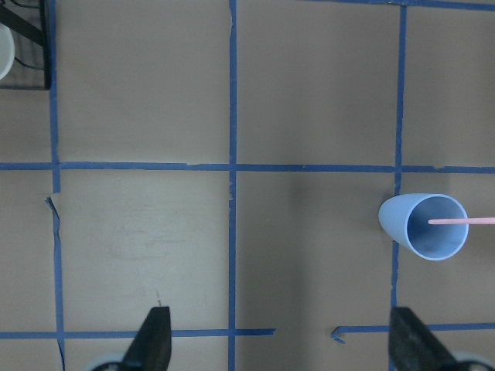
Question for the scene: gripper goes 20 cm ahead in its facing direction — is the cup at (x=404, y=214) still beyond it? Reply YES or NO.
YES.

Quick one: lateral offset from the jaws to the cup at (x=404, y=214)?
Right 17.3 cm.

